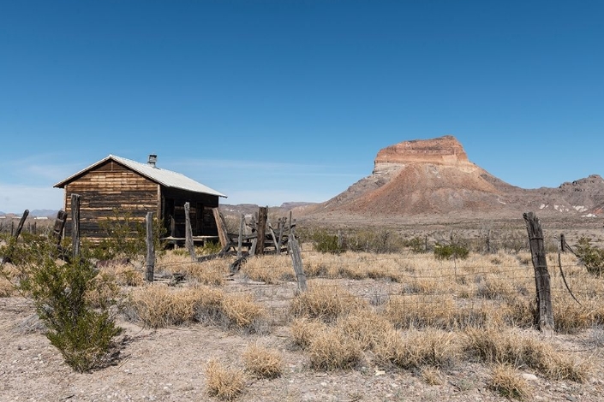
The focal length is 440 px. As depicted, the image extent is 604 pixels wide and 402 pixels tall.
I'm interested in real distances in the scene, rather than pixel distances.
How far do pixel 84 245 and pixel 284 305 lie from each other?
454cm

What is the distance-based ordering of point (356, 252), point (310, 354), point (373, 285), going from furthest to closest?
point (356, 252)
point (373, 285)
point (310, 354)

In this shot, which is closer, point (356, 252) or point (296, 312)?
point (296, 312)

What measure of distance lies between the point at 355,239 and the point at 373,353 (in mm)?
17763

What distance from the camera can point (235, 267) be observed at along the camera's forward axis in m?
12.6

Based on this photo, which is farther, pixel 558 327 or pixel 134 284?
pixel 134 284

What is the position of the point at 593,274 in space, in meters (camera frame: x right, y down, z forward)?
(7.82, 1.97, 12.04)

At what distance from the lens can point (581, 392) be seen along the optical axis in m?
4.73

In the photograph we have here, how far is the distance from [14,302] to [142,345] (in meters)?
4.50

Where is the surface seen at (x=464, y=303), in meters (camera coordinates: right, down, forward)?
(3.18, 2.00, 8.73)

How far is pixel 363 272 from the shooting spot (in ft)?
42.9

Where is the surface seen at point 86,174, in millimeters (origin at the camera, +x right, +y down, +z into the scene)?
(-9760, -1175, 19964)

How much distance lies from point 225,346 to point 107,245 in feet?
23.2

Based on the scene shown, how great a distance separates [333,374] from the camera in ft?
17.2

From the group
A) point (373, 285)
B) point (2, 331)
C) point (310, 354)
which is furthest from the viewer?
point (373, 285)

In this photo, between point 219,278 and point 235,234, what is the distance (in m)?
4.99

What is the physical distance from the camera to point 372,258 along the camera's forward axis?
17396 mm

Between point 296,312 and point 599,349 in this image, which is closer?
point 599,349

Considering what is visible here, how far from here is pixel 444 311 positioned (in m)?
7.11

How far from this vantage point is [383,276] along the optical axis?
42.6 feet

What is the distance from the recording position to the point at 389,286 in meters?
11.2

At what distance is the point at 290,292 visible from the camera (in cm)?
1026

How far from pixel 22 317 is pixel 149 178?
12186mm
